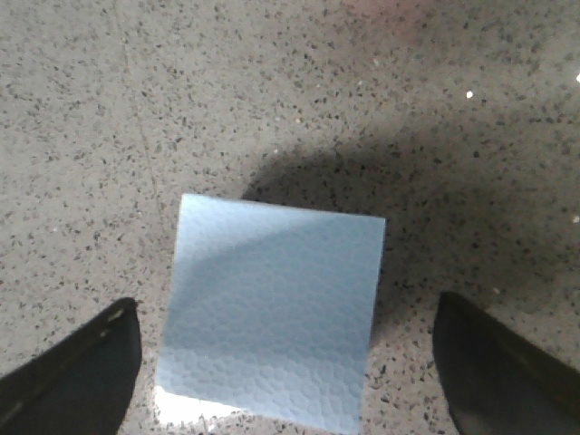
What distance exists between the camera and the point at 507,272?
0.173 m

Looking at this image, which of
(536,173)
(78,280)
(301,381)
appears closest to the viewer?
(301,381)

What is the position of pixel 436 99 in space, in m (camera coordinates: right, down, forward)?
(0.060, -0.043, 0.180)

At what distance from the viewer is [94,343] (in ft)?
0.297

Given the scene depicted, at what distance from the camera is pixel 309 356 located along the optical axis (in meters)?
0.124

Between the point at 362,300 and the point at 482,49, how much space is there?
118 millimetres

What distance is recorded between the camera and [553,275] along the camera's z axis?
6.71 inches

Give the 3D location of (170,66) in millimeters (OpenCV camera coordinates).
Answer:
(-52, -62, 199)

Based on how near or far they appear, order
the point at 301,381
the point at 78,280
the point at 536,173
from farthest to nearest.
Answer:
the point at 78,280, the point at 536,173, the point at 301,381

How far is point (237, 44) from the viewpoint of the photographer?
195 mm

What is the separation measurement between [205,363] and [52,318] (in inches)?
4.38

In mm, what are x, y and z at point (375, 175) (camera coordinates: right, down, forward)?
(36, -13, 182)

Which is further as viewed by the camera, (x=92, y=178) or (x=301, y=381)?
(x=92, y=178)

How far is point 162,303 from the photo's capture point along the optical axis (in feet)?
0.639

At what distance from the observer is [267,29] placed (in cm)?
19.3

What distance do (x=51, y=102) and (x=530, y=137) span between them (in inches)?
8.14

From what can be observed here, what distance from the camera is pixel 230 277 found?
12.8 centimetres

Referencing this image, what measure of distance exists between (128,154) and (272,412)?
5.09 inches

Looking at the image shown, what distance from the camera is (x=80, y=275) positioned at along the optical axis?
20.2 cm

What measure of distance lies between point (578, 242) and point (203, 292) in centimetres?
14.0

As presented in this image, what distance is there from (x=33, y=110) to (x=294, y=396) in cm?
17.6

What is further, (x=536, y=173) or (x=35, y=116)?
(x=35, y=116)
